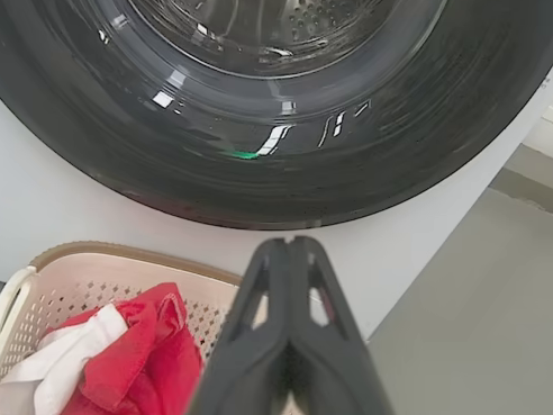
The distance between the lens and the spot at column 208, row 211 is 0.497 m.
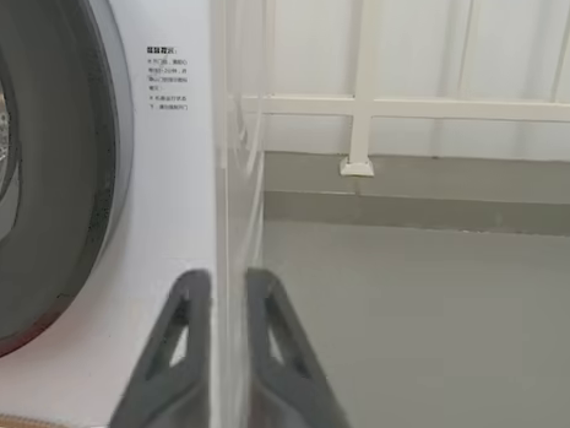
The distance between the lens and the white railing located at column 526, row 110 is 1.227 m.
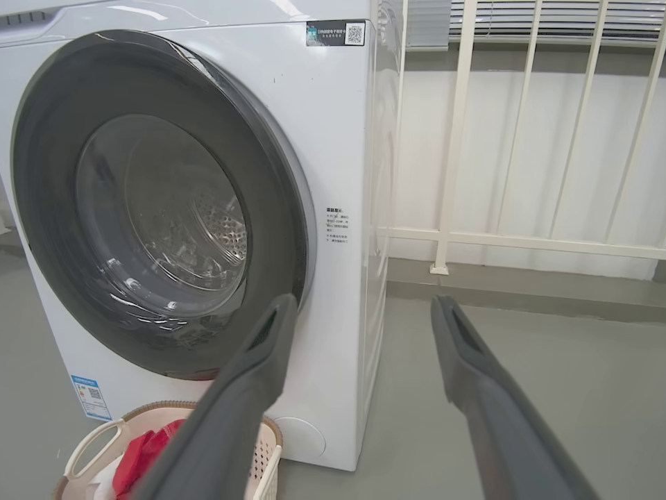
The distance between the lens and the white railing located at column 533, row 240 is 1.137 m.
